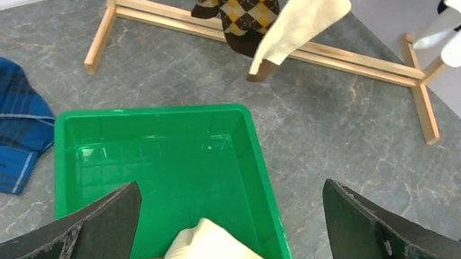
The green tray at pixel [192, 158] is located 35.2 centimetres from the end effector's fingertips.
